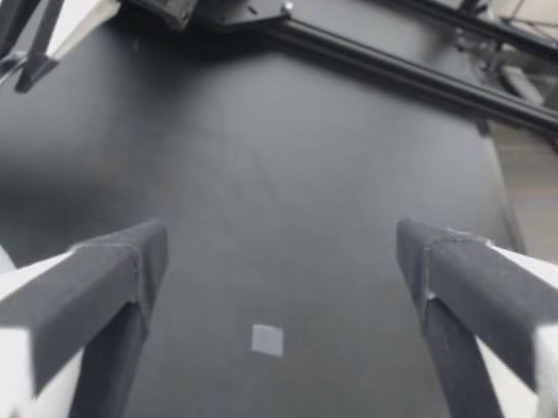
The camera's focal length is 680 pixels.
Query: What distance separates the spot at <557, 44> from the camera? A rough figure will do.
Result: 80 cm
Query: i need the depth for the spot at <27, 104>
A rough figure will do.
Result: 46 cm
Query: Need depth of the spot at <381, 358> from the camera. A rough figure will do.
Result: 42 cm
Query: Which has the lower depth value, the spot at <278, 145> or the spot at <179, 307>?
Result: The spot at <179, 307>
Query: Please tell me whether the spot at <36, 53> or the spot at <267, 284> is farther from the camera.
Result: The spot at <267, 284>
